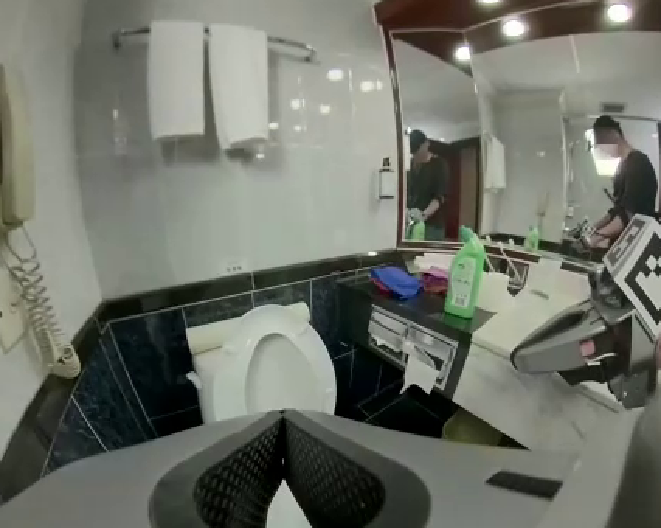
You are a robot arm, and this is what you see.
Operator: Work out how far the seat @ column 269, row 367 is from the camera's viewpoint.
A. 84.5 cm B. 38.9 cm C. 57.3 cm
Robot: C
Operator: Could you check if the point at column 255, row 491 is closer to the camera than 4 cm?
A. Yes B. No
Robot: B
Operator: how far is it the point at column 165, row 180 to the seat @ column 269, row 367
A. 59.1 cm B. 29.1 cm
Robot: A
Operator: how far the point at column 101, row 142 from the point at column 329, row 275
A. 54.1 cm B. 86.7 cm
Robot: B
